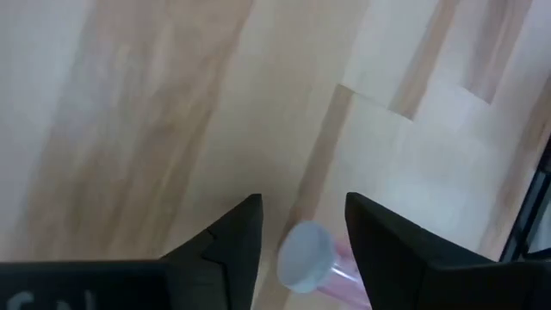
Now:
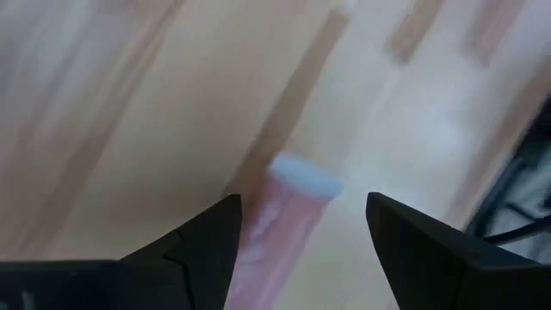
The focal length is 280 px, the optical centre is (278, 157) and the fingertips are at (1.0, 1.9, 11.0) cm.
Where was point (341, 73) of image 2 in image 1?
[355, 140]
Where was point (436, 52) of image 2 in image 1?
[439, 102]
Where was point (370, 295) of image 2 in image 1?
out of view
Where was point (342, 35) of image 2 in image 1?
[350, 107]
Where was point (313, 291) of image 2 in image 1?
out of view
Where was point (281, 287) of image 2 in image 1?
out of view
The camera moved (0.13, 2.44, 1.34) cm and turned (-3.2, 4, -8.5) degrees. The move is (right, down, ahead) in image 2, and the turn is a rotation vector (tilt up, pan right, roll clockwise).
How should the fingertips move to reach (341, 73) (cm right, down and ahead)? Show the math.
Match in image 1: (355, 140)
Lens distortion: small
Without the rotation = (355, 140) rotated by (3.2, -4, 8.5) degrees = (337, 135)
Disparity in y = 135 − 73 = 62 px
Pixels from centre = 135 − 157 = -22 px
Depth = (focal length × move down − pixels from centre × move ahead) ÷ disparity = (280 × 2.44 − (-22) × 1.34) ÷ 62 = (683.2 − (-29.48)) ÷ 62 = 712.68 ÷ 62 = 11.5 cm
Right of the camera = (x − centre x) × depth ÷ focal length = (341 − 278) × 11.5 ÷ 280 = 2.6 cm
Down from the camera = (y − centre y) × depth ÷ focal length = (73 − 157) × 11.5 ÷ 280 = -3.5 cm
Offset = (right, down, depth) − fingertips = (2.6, -3.5, 11.5) − (1.0, 1.9, 11.0) = (1.6, -5.4, 0.5) cm
Would the fingertips close on that exact spot? no
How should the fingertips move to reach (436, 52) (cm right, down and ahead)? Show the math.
Match in image 1: (439, 102)
Lens distortion: small
Without the rotation = (439, 102) rotated by (3.2, -4, 8.5) degrees = (423, 110)
Disparity in y = 110 − 52 = 58 px
Pixels from centre = 110 − 157 = -47 px
Depth = (focal length × move down − pixels from centre × move ahead) ÷ disparity = (280 × 2.44 − (-47) × 1.34) ÷ 58 = (683.2 − (-62.98)) ÷ 58 = 746.18 ÷ 58 = 12.9 cm
Right of the camera = (x − centre x) × depth ÷ focal length = (436 − 278) × 12.9 ÷ 280 = 7.3 cm
Down from the camera = (y − centre y) × depth ÷ focal length = (52 − 157) × 12.9 ÷ 280 = -4.8 cm
Offset = (right, down, depth) − fingertips = (7.3, -4.8, 12.9) − (1.0, 1.9, 11.0) = (6.3, -6.7, 1.9) cm
Would the fingertips close on that exact spot? no
